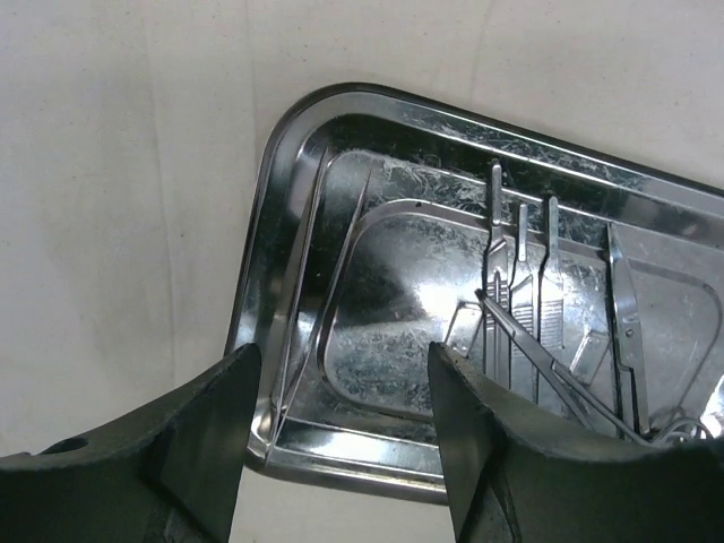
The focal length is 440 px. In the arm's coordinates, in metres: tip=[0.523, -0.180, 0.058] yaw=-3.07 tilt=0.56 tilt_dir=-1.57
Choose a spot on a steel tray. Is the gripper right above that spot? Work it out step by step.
Steel tray: at (347, 291)
Spot straight below the gripper: (344, 315)
Error right in the picture ≈ 0.002 m
Error up in the picture ≈ 0.010 m
Picture right, in the arm's axes = (cos(yaw), sin(yaw)) = (cos(-3.07), sin(-3.07)) = (-0.997, -0.072)
Picture up, in the arm's axes = (-sin(yaw), cos(yaw)) = (0.072, -0.997)
Move = error right · picture right + error up · picture up = 0.002 · (-0.997, -0.072) + 0.010 · (0.072, -0.997) = (-0.001, -0.010) m
Goal = tip + move = (0.523, -0.180) + (-0.001, -0.010) = (0.522, -0.190) m
Length of the move = √((-0.001)² + (-0.010)²) = 0.010 m
Lined up (within 0.02 m)? 0.010 < 0.02, so yes
